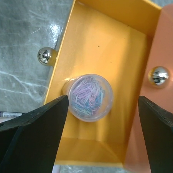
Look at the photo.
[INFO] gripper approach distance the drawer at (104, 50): 12 cm
